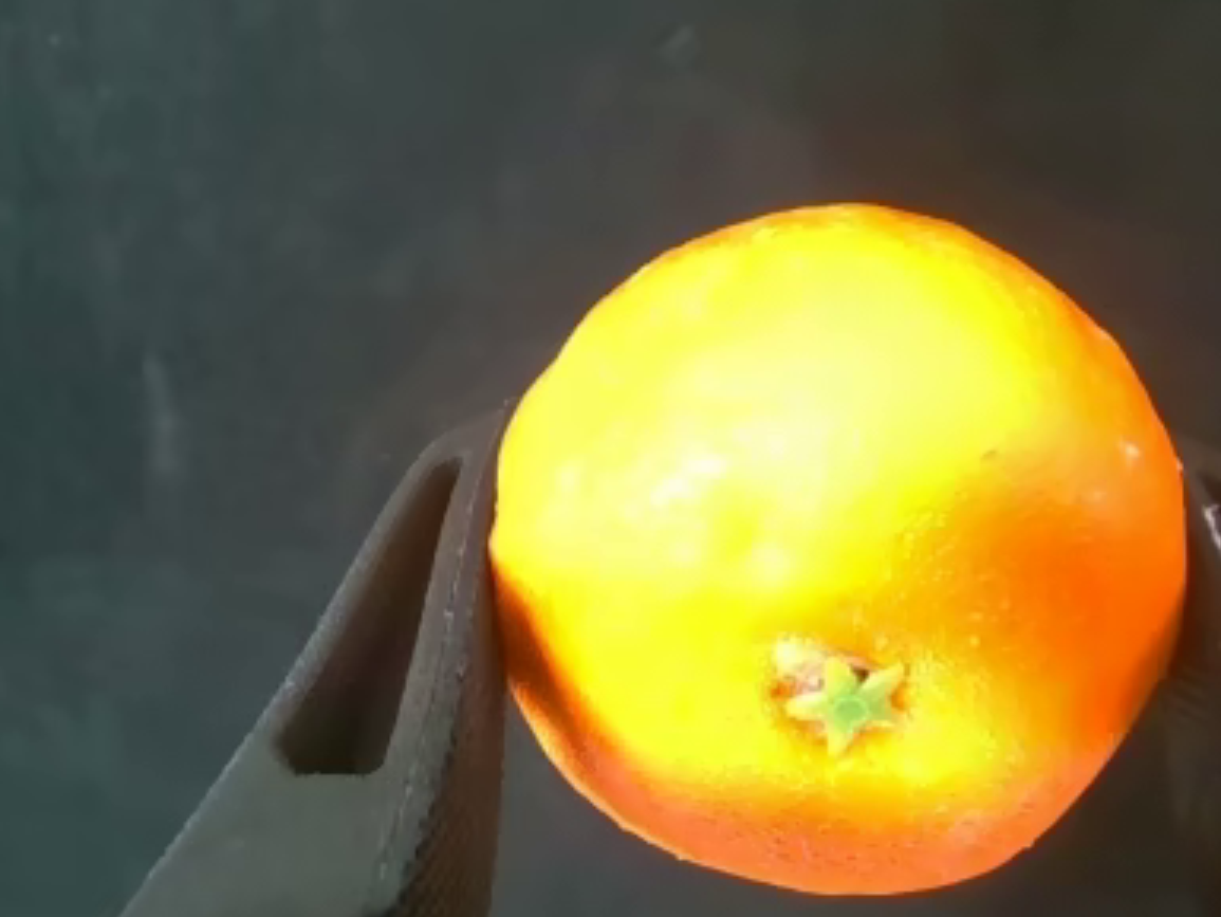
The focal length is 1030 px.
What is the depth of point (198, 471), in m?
0.211
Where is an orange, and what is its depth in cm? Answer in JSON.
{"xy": [838, 521], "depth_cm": 9.0}
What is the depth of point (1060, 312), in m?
0.105
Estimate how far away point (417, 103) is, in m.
0.179
